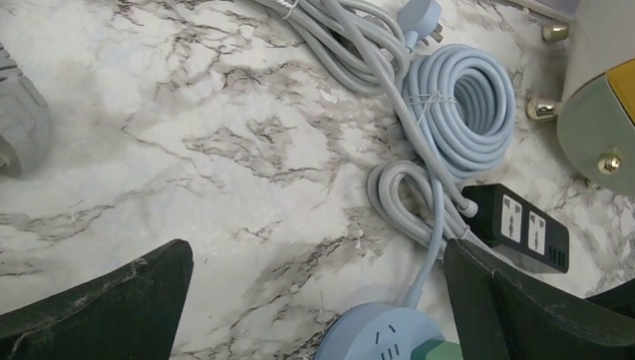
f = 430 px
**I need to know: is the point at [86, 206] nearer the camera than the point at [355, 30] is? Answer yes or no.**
Yes

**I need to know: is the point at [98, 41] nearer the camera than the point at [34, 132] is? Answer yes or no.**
No

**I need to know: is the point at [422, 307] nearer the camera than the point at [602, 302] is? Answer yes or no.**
No

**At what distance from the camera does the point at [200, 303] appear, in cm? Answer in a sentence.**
The range from the camera to the point at [200, 303] is 23.7 cm.

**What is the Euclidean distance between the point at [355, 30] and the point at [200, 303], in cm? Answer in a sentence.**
The vector from the point at [355, 30] to the point at [200, 303] has a length of 20.8 cm.

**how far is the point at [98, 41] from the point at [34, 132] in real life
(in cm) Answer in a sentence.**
The segment joining the point at [34, 132] and the point at [98, 41] has a length of 6.8 cm.

